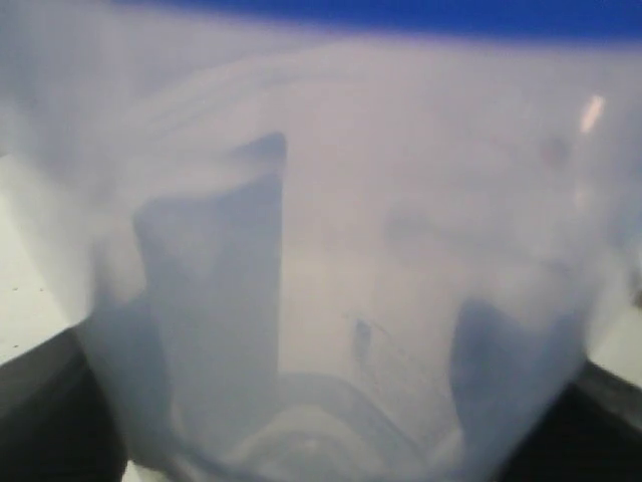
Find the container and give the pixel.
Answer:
(341, 221)

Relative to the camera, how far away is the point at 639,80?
0.867 ft
